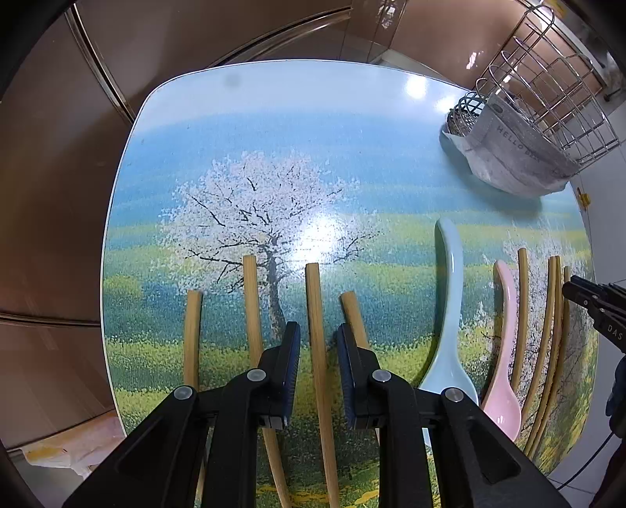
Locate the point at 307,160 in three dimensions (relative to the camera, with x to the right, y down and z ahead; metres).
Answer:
(-0.007, -0.071, 0.152)

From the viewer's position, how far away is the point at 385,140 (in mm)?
165

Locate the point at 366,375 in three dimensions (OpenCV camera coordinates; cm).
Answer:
(1.8, 3.9, 7.9)

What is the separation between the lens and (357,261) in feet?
0.46

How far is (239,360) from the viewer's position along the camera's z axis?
0.401 ft

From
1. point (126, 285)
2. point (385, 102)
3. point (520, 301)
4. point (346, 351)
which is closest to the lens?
point (346, 351)

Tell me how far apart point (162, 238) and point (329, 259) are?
10.7 cm

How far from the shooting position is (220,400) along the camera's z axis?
6.5cm

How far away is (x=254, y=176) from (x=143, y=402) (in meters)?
0.17

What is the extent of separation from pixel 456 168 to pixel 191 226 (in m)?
0.21

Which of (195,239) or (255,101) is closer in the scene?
(195,239)

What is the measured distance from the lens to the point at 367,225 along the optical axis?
147 millimetres

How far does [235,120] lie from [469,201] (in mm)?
197

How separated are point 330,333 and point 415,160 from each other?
0.465ft

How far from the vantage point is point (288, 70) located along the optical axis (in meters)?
0.17

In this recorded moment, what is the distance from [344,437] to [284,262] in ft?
0.37

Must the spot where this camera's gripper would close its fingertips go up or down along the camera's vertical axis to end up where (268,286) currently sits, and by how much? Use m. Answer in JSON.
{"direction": "up", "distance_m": 0.023}

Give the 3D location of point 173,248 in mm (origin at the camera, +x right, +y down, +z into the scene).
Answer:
(-89, -11, 130)

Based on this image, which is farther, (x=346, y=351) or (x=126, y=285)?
(x=126, y=285)

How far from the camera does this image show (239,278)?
0.13 meters

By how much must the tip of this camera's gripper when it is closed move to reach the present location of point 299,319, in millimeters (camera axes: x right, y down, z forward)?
(-10, -5, 0)

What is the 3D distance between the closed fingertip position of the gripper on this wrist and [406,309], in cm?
5.6

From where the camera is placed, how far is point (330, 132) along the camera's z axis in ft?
0.53

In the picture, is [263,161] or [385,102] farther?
[385,102]

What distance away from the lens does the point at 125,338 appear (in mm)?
114

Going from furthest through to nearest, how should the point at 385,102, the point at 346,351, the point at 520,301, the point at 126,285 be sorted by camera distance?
1. the point at 385,102
2. the point at 520,301
3. the point at 126,285
4. the point at 346,351

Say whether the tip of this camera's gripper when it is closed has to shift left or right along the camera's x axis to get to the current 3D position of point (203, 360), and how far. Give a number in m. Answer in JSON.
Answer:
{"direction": "left", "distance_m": 0.065}
